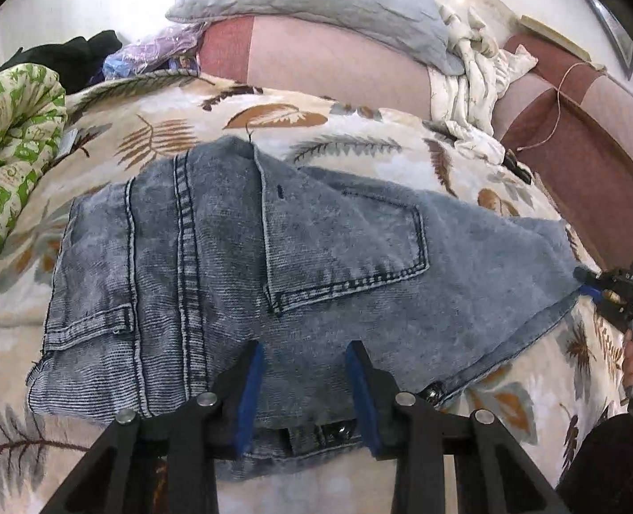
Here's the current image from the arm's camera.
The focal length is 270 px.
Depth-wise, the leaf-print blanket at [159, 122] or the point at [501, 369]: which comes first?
The point at [501, 369].
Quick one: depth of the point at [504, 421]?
About 149 millimeters.
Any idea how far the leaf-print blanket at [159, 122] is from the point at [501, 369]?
About 493 millimeters.
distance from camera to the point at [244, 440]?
About 64 millimeters.
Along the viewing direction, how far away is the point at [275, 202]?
About 138 millimeters.
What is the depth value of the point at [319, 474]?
About 109 millimeters.
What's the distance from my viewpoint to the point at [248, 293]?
About 119 millimeters.
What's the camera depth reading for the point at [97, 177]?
About 210 millimeters.
